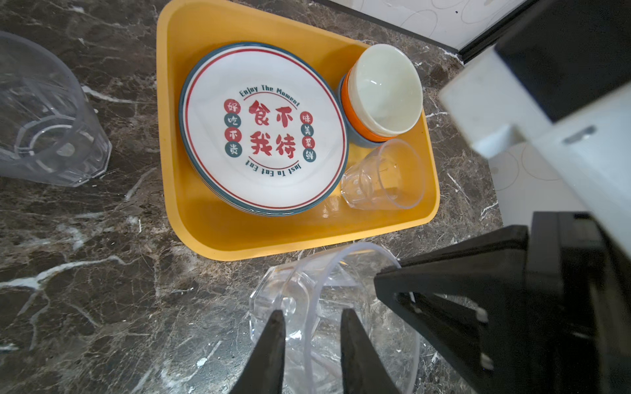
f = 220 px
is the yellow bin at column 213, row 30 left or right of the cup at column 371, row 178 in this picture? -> left
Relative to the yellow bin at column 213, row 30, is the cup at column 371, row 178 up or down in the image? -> down
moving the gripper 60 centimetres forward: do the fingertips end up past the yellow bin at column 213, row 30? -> yes
